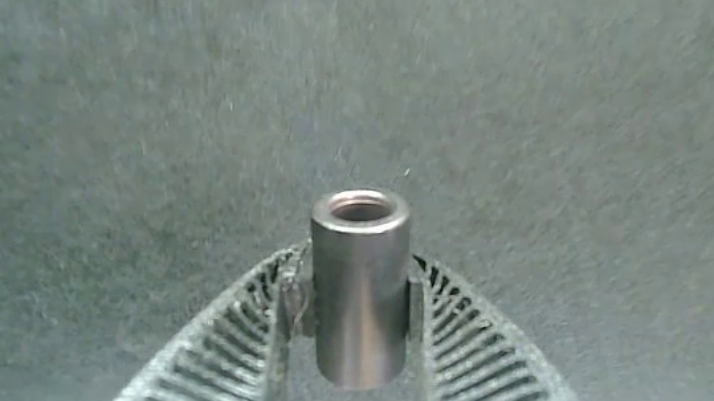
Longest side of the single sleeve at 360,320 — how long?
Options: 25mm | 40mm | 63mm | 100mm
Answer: 40mm
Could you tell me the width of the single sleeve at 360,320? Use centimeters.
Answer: 1.9cm
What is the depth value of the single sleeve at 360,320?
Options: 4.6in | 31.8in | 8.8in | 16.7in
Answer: 4.6in
